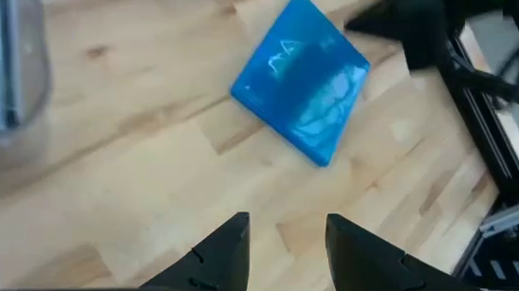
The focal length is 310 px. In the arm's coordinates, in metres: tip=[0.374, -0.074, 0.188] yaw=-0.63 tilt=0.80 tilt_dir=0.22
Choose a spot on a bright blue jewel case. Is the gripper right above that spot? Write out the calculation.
Bright blue jewel case: pixel (303, 81)
Going straight down, the gripper lands at: (153, 235)
Error right in the image ≈ 0.154 m
Error up in the image ≈ 0.182 m
Image right, in the arm's axes = (cos(yaw), sin(yaw)) = (cos(-0.63), sin(-0.63)) = (0.808, -0.589)
Image up, in the arm's axes = (-sin(yaw), cos(yaw)) = (0.589, 0.808)
Move = error right × image right + error up × image up = 0.154 × (0.808, -0.589) + 0.182 × (0.589, 0.808) = (0.232, 0.056) m
Target = tip + move = (0.374, -0.074) + (0.232, 0.056) = (0.606, -0.018) m
Distance to move = √(0.232² + 0.056²) = 0.239 m
Lined up (within 0.02 m)? 0.239 ≥ 0.02, so no
